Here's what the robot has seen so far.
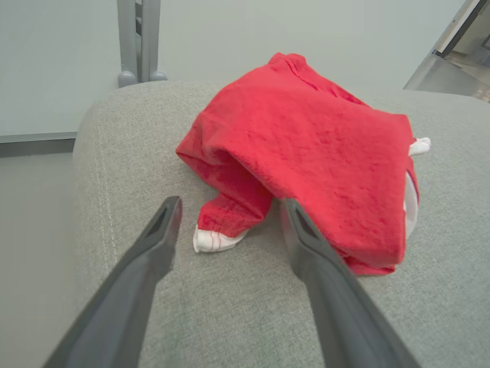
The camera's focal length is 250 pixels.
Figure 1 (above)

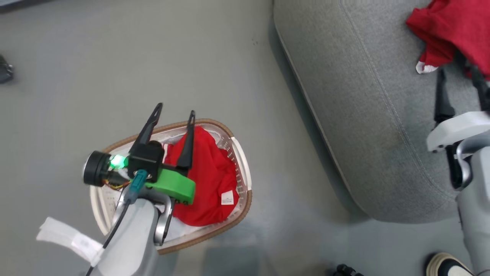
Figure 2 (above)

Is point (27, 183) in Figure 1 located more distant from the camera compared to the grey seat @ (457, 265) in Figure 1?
Yep
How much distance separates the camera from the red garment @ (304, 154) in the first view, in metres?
0.151
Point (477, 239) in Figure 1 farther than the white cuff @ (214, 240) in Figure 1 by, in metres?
0.068
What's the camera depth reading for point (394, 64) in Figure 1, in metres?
0.908
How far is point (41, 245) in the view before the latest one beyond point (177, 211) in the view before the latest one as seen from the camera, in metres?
0.365
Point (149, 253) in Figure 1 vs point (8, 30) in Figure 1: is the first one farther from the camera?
Nope
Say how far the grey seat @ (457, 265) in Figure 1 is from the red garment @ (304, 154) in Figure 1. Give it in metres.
0.172
